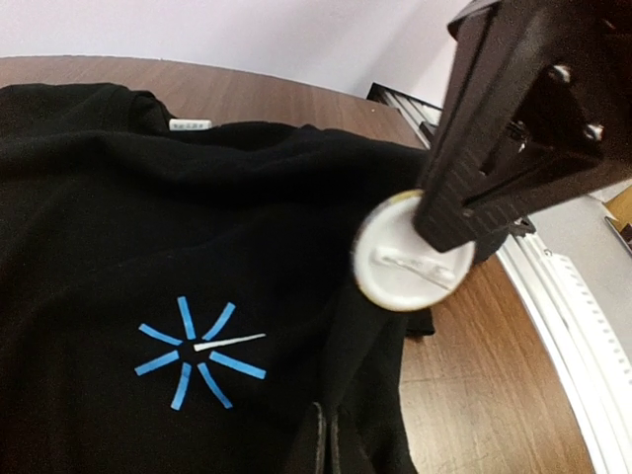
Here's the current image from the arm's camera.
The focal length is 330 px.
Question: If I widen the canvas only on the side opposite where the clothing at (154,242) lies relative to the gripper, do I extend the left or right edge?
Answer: right

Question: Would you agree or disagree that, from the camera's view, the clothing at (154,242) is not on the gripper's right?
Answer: agree

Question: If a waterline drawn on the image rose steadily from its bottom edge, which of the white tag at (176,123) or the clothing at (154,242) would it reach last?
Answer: the white tag

